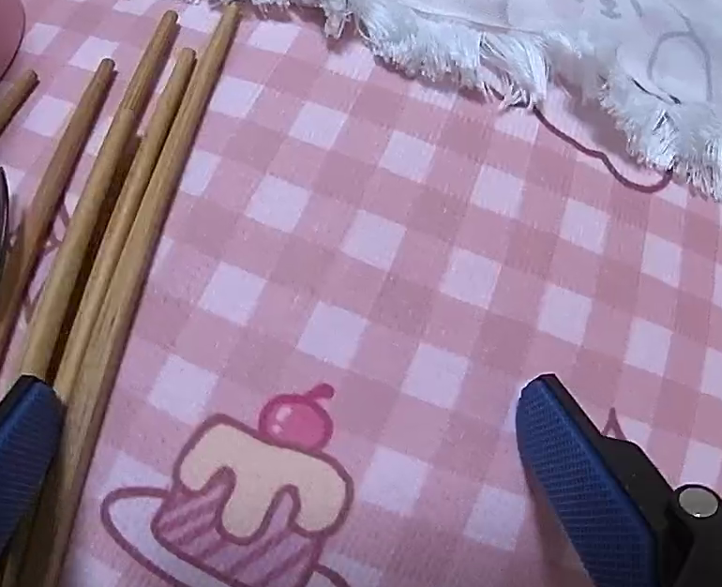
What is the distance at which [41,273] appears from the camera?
0.123 meters

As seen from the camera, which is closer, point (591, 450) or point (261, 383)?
point (591, 450)

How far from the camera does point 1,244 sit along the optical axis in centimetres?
11.8

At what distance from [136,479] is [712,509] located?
107 mm

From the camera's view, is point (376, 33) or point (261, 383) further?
point (376, 33)

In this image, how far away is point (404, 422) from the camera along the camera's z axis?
0.393 ft

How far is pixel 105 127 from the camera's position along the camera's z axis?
138 millimetres

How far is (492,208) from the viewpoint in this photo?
13.8 cm

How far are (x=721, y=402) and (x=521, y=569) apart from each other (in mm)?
65

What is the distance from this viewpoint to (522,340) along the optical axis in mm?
128

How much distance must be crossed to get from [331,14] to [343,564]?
0.138 meters

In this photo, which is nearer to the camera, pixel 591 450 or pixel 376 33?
pixel 591 450

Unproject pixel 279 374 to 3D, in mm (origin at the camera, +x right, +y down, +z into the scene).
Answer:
(-17, 17, 121)

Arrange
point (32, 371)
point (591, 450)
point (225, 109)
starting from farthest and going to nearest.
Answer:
point (225, 109), point (32, 371), point (591, 450)

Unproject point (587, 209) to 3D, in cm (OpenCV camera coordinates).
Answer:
(5.8, -2.0, 14.0)

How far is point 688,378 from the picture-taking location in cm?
12.7

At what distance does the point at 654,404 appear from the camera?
124 millimetres

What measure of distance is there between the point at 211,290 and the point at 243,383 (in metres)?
0.022

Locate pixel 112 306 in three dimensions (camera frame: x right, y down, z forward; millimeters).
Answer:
(-54, 4, 120)

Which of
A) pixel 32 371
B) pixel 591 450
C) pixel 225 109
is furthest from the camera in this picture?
pixel 225 109

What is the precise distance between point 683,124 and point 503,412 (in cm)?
9.9

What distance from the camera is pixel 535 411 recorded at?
0.112 metres

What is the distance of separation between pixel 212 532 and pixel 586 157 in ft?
0.422
